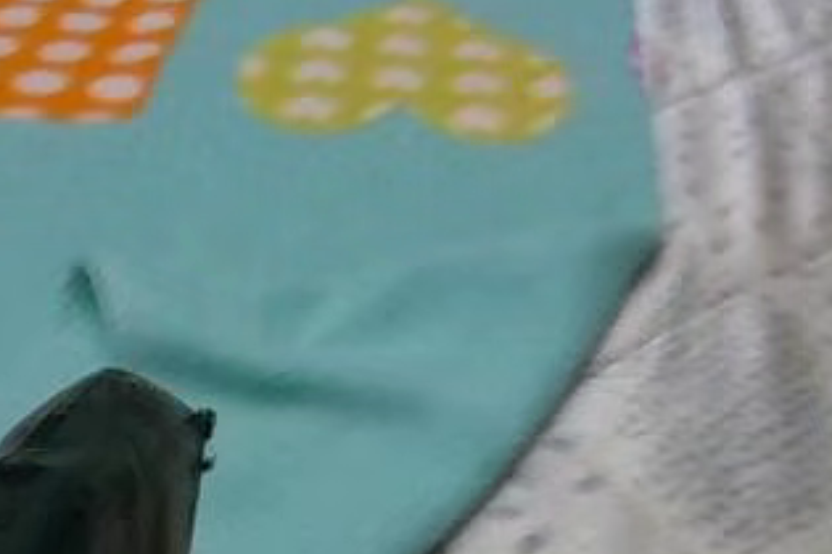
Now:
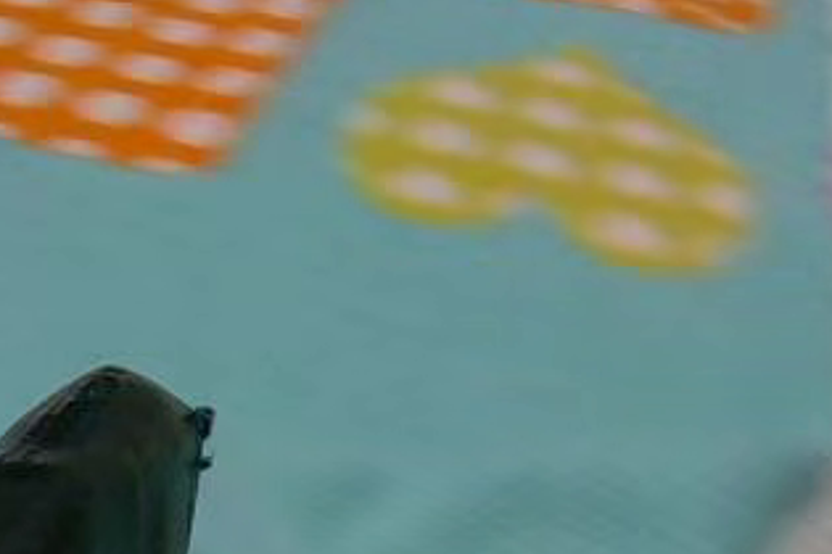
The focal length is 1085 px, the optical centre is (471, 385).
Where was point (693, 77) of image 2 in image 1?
[513, 6]
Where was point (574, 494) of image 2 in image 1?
[462, 288]
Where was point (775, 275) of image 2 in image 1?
[596, 133]
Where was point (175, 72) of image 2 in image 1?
[86, 51]
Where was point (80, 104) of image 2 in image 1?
[13, 82]
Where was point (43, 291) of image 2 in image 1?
[20, 212]
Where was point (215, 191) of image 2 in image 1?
[141, 129]
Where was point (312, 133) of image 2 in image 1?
[211, 80]
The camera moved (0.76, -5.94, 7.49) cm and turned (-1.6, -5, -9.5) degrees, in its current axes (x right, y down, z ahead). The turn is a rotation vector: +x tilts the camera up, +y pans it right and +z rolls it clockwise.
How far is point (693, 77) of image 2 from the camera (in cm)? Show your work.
Match in image 1: (513, 6)
Lens distortion: small
With the camera's turn undone = (513, 6) rotated by (1.6, 5, 9.5) degrees = (675, -12)
Parallax in y = -12 − 77 = -89 px
Pixels from centre = -12 − 385 = -397 px
Depth = (focal length × move down − pixels from centre × move ahead) / parallax = (1085 × (-5.94) − (-397) × 7.49) / (-89) = (-6444.9 − (-2973.53)) / (-89) = -3471.37 / (-89) = 39.0 cm
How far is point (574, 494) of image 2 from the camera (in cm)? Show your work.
Match in image 1: (462, 288)
Lens distortion: small
With the camera's turn undone = (462, 288) rotated by (1.6, 5, 9.5) degrees = (575, 265)
Parallax in y = 265 − 494 = -229 px
Pixels from centre = 265 − 385 = -120 px
Depth = (focal length × move down − pixels from centre × move ahead) / parallax = (1085 × (-5.94) − (-120) × 7.49) / (-229) = (-6444.9 − (-898.8)) / (-229) = -5546.1 / (-229) = 24.2 cm
